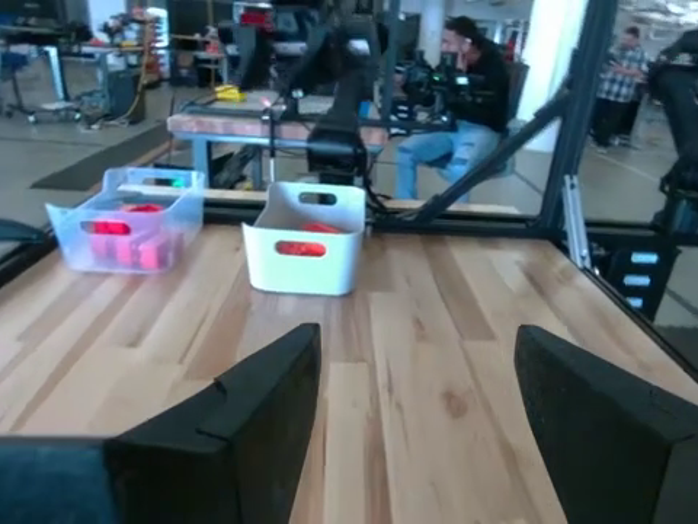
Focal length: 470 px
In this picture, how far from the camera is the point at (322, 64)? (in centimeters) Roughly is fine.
55 centimeters
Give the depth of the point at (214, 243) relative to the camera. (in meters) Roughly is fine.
0.68 meters
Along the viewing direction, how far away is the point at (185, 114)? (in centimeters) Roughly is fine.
176 centimeters
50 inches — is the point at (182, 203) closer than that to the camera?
yep
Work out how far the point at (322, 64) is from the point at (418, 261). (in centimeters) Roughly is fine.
28 centimeters
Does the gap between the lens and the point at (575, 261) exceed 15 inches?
yep
